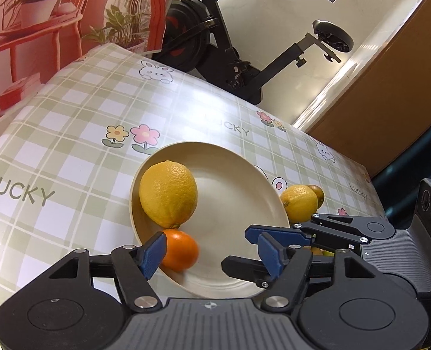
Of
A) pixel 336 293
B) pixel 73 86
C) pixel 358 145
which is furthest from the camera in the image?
pixel 358 145

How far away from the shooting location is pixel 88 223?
0.607 ft

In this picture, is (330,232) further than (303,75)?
No

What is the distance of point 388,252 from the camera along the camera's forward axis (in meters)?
0.12

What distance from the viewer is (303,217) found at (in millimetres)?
283

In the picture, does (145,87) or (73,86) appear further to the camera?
(145,87)

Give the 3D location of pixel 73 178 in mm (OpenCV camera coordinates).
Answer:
(-151, 3, 201)

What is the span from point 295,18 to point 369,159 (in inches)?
34.68

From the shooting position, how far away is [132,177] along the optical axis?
239mm

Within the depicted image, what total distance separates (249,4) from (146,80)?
1116 mm

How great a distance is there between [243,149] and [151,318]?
33.6cm

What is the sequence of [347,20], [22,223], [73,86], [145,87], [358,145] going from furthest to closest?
1. [347,20]
2. [358,145]
3. [145,87]
4. [73,86]
5. [22,223]

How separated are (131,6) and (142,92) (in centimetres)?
76.1

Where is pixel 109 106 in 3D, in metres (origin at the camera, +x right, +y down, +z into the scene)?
(-0.153, -0.101, 0.286)

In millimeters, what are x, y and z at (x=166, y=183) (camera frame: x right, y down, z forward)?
(-43, 7, 192)

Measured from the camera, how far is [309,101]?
1204 mm

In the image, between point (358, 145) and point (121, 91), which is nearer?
point (121, 91)

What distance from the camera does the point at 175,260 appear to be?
177 mm

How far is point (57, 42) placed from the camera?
517mm

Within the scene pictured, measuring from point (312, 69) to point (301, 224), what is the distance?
3.993ft

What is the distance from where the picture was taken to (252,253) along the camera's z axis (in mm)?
247

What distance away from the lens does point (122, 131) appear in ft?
0.89

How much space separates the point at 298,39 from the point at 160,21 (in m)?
0.76
